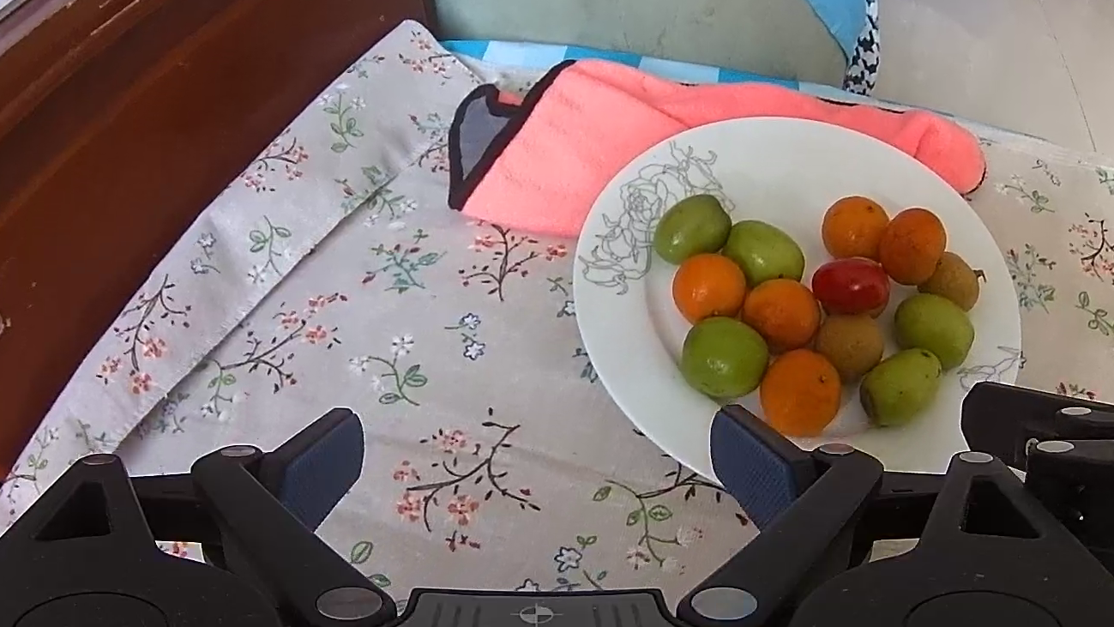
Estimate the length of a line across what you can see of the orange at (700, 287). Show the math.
Physical size ≈ 3.0 cm
Edge pixels: (672, 293), (745, 280)
Size in the image = sqrt((745 - 672)^2 + (293 - 280)^2) = 74 px
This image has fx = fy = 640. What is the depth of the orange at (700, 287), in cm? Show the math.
Distance = focal length * physical size / size in the image = 640 * 3.0 / 74 = 25.9 cm
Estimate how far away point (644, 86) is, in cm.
37.1
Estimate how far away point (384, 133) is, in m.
0.376
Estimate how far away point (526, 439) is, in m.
0.241
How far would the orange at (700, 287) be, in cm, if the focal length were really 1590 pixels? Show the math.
Distance = focal length * physical size / size in the image = 1590 * 3.0 / 74 = 64.5 cm
